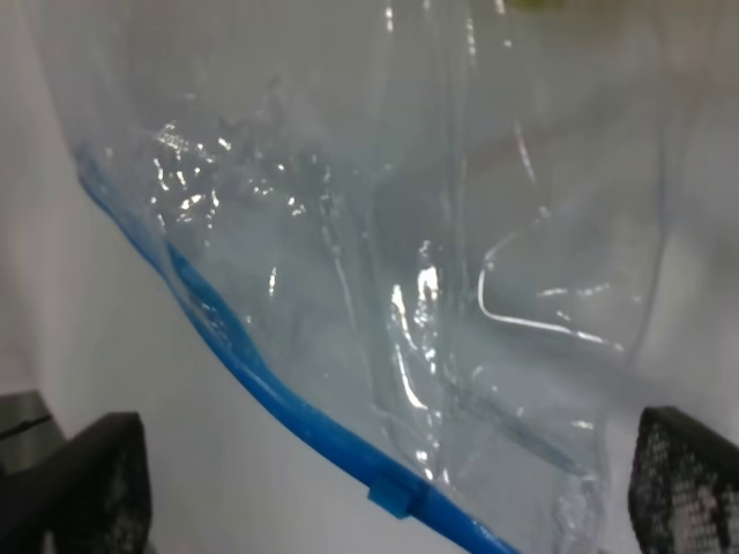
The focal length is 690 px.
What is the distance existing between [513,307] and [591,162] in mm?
48

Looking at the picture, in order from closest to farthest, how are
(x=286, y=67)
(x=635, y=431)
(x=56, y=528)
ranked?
(x=56, y=528)
(x=635, y=431)
(x=286, y=67)

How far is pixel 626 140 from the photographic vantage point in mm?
176

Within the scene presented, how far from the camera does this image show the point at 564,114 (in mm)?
189

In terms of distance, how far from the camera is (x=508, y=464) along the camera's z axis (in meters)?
0.211

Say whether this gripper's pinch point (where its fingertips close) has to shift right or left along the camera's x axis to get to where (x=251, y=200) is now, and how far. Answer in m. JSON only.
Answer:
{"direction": "left", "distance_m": 0.058}

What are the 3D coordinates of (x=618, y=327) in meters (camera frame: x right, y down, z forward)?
(0.065, 0.012, 0.180)

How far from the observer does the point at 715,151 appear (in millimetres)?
160

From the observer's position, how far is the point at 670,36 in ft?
0.545

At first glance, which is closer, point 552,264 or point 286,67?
point 552,264

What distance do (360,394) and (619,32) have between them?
151 mm

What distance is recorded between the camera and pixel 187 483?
39.5 centimetres

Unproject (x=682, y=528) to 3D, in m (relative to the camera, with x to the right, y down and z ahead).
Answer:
(0.049, 0.039, 0.110)

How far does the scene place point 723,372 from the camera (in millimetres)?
161

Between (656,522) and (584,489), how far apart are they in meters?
0.074

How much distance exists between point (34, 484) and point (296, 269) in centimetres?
20.6

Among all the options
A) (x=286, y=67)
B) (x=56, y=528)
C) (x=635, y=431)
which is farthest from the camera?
(x=286, y=67)

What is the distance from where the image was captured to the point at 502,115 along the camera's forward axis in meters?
0.205

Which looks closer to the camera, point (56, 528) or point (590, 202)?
point (56, 528)

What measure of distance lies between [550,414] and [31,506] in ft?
0.476

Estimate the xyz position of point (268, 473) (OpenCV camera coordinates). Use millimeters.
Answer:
(-46, 90, 326)

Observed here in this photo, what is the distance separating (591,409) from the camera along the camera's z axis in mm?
188

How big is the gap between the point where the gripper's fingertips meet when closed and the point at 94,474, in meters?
0.048

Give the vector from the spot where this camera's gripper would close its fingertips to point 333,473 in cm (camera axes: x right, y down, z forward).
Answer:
(-1.9, 4.8, 16.6)

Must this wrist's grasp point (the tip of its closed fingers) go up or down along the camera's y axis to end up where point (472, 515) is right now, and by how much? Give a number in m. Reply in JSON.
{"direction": "down", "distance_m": 0.044}

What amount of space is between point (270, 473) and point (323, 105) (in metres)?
0.169

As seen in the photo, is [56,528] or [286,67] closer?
[56,528]
